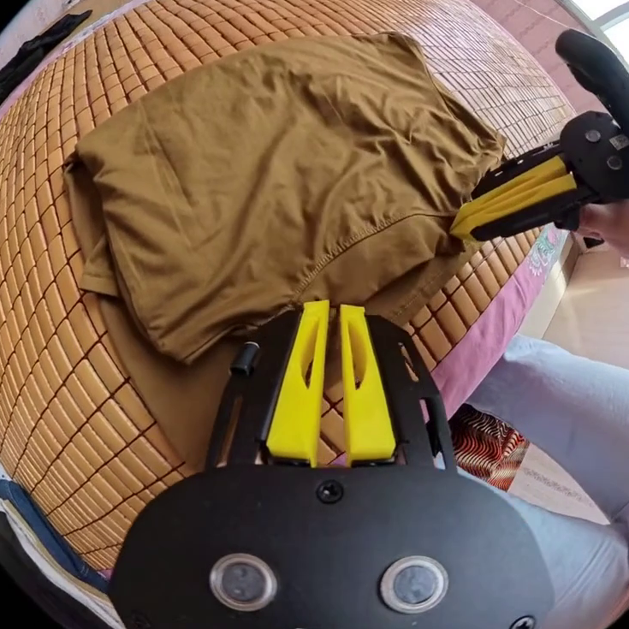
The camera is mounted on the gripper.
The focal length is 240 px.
1. What is the depth value of the surface at (x=489, y=286)?
A) 0.113 m
B) 0.240 m
B
2. Tell me how far into the scene the mustard-yellow long sleeve shirt at pixel (x=268, y=167) sits, measured from the camera.
A) 0.082 m
B) 0.038 m
C) 0.179 m
D) 0.391 m
C
3. What's the depth to the surface at (x=191, y=145)?
A) 0.294 m
B) 0.165 m
C) 0.092 m
B
4. Tell me the distance from the viewpoint to the surface at (x=349, y=150).
A) 0.191 m
B) 0.111 m
A
5. What depth does the camera see the surface at (x=175, y=343) at?
A) 0.175 m
B) 0.272 m
C) 0.112 m
A
6. How far off is the surface at (x=236, y=204) from whoever took this picture?
A) 0.368 m
B) 0.180 m
B
7. If I drew a straight line from the surface at (x=191, y=145) to the mustard-yellow long sleeve shirt at pixel (x=268, y=167), how long would it be?
A) 0.075 m
B) 0.041 m
C) 0.139 m
A
8. Is distance camera to the surface at (x=422, y=221) smaller than 0.12 m?
A) Yes
B) No
B
